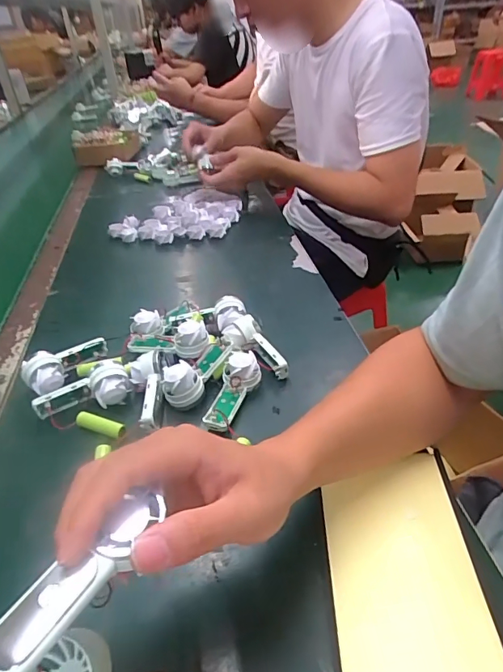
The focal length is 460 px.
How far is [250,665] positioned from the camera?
0.940 feet

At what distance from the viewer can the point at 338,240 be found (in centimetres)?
102.1

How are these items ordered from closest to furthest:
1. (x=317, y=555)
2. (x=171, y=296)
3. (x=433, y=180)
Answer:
(x=317, y=555) < (x=171, y=296) < (x=433, y=180)

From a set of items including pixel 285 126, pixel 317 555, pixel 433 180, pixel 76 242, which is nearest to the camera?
pixel 317 555

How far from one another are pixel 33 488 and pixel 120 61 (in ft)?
6.88

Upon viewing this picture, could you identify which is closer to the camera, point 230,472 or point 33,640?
point 33,640

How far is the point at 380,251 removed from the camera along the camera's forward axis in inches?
41.18

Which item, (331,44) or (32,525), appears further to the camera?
(331,44)

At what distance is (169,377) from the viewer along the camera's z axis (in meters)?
0.44

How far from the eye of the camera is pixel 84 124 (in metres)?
1.57

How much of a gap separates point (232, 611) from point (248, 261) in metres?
0.52

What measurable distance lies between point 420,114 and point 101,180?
696 mm

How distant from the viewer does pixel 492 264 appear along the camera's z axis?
31.8 cm

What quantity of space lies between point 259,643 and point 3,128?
5.655 feet

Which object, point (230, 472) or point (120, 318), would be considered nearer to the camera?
point (230, 472)

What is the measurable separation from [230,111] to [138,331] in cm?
119.6

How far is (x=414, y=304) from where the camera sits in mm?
1798

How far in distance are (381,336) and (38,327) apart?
731 millimetres

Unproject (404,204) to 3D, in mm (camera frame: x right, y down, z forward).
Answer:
(275, -236, 824)

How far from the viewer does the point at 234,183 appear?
92.0 cm

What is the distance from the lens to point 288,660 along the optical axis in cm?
28.9

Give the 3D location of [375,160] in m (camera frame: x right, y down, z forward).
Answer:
(0.218, -0.307, 0.805)

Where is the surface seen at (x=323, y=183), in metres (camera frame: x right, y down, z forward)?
(0.132, -0.278, 0.836)
